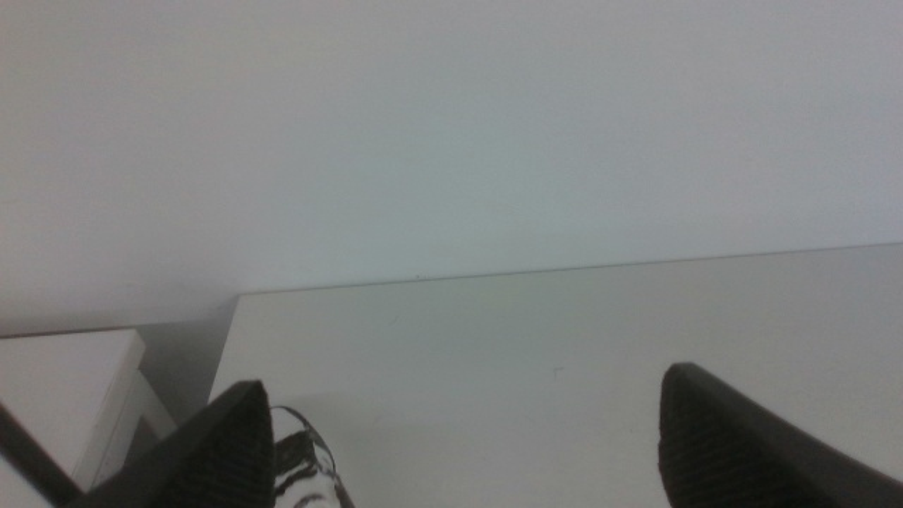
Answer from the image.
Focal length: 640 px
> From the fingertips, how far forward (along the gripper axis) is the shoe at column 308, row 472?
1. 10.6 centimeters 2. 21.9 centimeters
2
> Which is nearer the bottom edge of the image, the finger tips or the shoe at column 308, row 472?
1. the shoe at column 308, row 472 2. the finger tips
1
